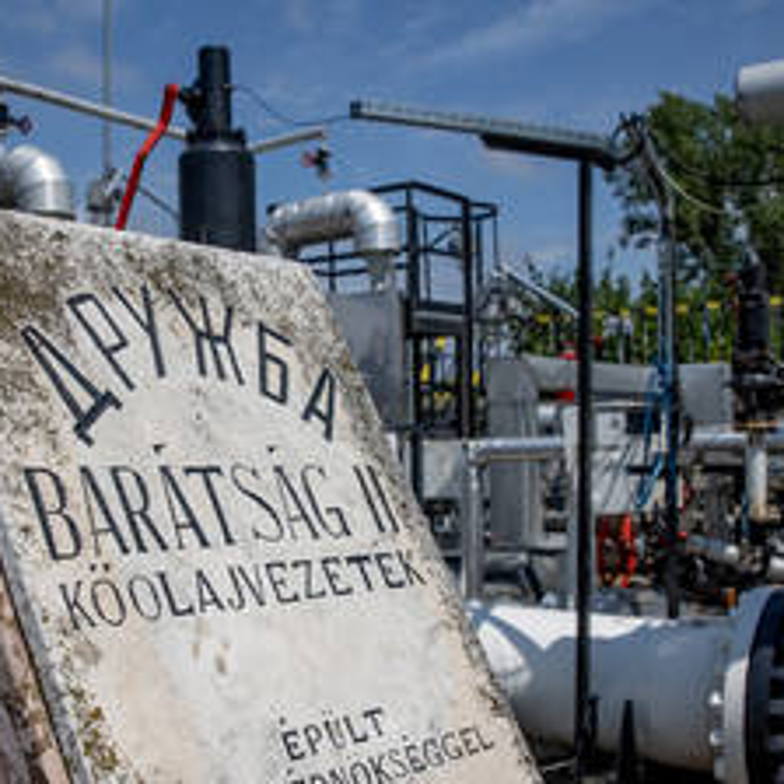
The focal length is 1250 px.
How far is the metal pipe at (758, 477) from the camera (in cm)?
514.3
